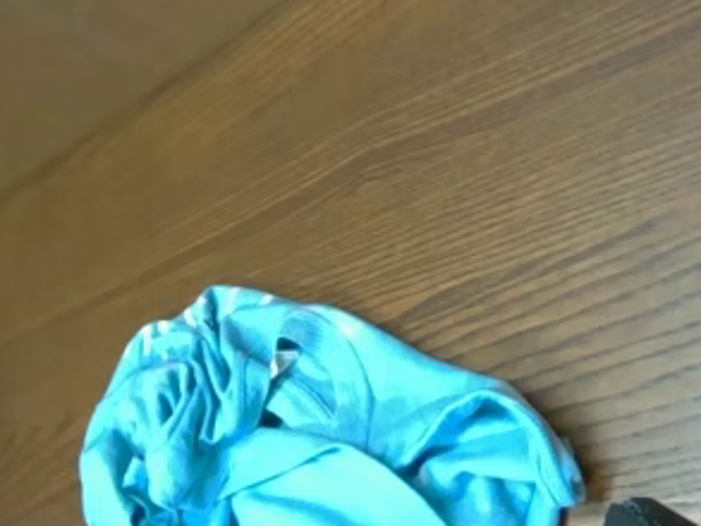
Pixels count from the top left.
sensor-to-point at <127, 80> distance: 62 cm
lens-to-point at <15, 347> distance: 67 cm
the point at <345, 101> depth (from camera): 50 cm
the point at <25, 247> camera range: 71 cm
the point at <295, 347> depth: 45 cm
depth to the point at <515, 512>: 35 cm
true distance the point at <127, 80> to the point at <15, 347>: 26 cm
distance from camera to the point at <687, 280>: 35 cm
